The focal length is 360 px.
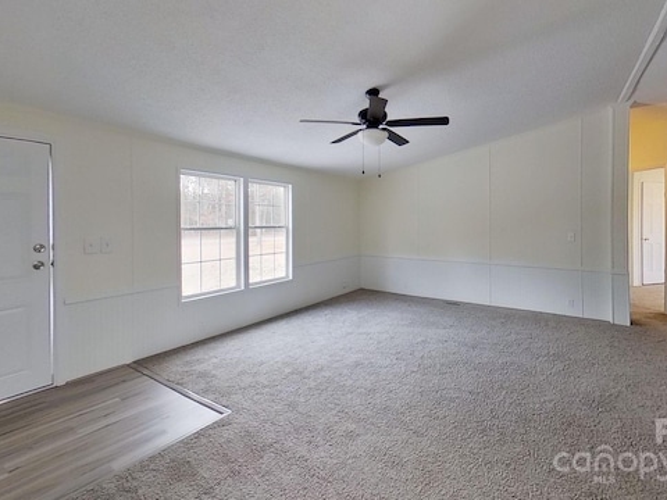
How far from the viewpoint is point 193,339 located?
4.27 metres

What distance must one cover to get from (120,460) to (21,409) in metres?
1.27

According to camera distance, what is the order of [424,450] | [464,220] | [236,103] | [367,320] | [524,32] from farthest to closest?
1. [464,220]
2. [367,320]
3. [236,103]
4. [524,32]
5. [424,450]

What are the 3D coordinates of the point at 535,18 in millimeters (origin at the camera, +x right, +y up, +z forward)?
(1455, 1656, 2479)

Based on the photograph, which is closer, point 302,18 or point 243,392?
point 302,18

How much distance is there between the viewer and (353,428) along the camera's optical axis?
2.38m

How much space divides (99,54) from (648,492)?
12.9ft

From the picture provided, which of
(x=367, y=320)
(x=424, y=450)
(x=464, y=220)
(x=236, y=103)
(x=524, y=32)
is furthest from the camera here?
(x=464, y=220)

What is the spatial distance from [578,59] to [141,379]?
16.0ft

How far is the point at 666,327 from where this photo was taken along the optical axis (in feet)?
14.2

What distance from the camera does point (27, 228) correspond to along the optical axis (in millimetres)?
3018

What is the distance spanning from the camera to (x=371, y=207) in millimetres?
7214

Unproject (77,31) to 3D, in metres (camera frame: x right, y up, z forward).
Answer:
(-1.44, 1.23, 2.12)

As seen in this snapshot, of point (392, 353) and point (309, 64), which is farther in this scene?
point (392, 353)

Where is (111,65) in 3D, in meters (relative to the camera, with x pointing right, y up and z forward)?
(-1.47, 1.23, 2.49)

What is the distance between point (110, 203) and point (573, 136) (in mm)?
5738

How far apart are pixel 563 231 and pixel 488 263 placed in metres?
1.19

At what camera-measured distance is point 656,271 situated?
23.2ft

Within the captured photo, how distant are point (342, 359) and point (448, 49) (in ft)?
9.59

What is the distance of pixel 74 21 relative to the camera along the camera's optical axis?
204 centimetres

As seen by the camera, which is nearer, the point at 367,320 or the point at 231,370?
the point at 231,370

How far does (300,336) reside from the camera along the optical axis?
439 cm

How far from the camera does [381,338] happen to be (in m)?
4.25
